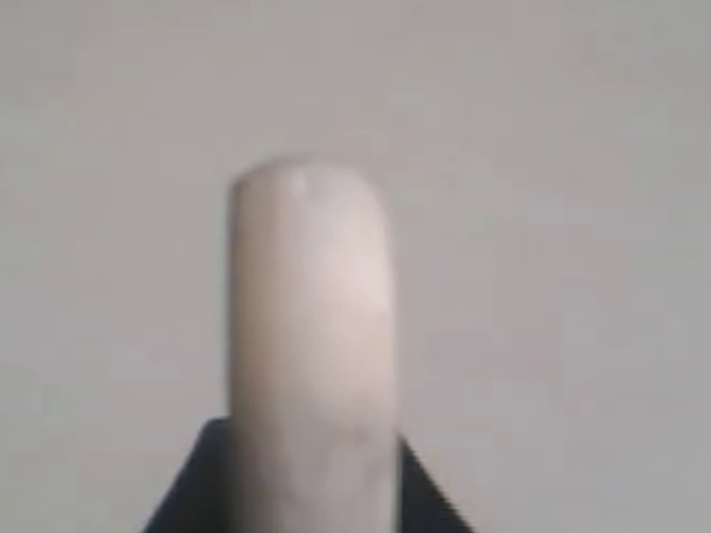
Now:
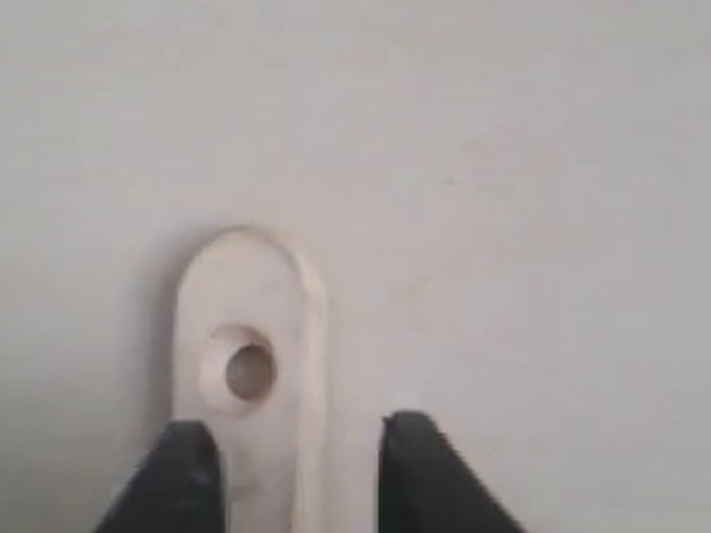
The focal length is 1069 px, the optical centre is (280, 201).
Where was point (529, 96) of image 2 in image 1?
[612, 433]
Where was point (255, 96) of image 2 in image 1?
[465, 390]
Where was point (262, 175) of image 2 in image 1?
[463, 432]
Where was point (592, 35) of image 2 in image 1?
[646, 413]
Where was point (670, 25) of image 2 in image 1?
[683, 419]
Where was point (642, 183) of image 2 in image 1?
[662, 491]
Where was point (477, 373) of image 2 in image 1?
out of view
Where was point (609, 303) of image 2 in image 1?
out of view
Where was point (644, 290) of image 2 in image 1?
out of view
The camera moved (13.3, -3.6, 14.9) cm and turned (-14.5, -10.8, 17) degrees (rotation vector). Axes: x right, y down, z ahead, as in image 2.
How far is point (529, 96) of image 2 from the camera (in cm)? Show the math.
In image 1: (612, 433)
Lens distortion: small
Corrected for the turn = (612, 433) rotated by (14.5, 10.8, -17) degrees = (860, 24)
Disparity in x = 860 - 529 = 331 px
Pixels from centre = 860 - 280 = 580 px
Depth = (focal length * move right - pixels from centre * move ahead) / disparity = (1069 * 13.3 - 580 * 14.9) / 331 = (14217.7 - 8642) / 331 = 5575.7 / 331 = 16.8 cm
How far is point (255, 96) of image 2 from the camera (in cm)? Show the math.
In image 1: (465, 390)
Lens distortion: small
Corrected for the turn = (465, 390) rotated by (14.5, 10.8, -17) degrees = (688, 27)
Disparity in x = 688 - 255 = 433 px
Pixels from centre = 688 - 280 = 408 px
Depth = (focal length * move right - pixels from centre * move ahead) / disparity = (1069 * 13.3 - 408 * 14.9) / 433 = (14217.7 - 6079.2) / 433 = 8138.5 / 433 = 18.8 cm
